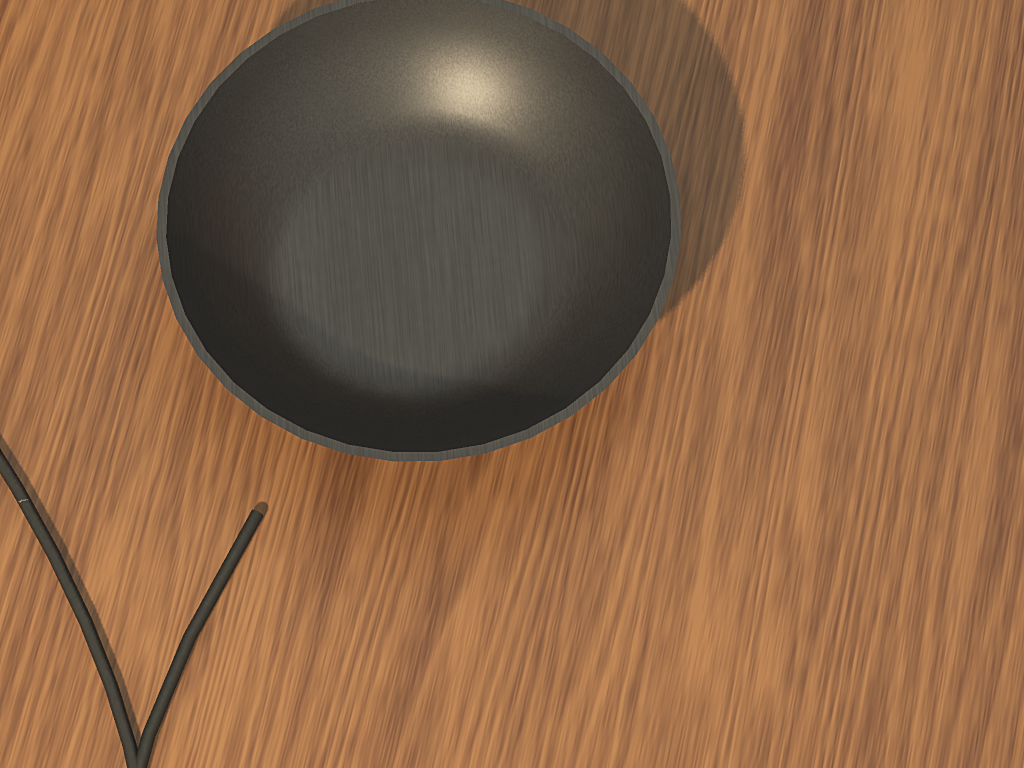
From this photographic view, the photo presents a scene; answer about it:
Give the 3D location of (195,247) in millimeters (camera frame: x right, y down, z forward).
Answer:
(-99, -43, 881)

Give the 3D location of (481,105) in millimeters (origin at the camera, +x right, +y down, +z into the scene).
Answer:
(-10, -90, 915)

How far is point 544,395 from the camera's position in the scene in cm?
86.8

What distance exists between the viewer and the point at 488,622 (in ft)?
2.827

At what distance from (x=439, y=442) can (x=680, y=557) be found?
0.272 feet

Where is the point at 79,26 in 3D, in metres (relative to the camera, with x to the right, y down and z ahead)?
(-0.144, -0.119, 0.940)

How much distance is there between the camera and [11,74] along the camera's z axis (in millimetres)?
934

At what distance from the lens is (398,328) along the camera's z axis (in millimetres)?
894

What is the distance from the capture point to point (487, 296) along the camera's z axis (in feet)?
2.947

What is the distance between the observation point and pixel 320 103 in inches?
35.86

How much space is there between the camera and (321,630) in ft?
2.824

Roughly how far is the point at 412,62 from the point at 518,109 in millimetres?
37

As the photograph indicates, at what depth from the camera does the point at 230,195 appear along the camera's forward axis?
35.28 inches

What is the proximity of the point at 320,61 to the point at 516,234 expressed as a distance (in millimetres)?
84

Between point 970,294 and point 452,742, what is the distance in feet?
0.723

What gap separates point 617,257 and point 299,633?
0.506ft

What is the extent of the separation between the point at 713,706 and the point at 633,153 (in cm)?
17.5

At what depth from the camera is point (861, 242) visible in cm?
90.9
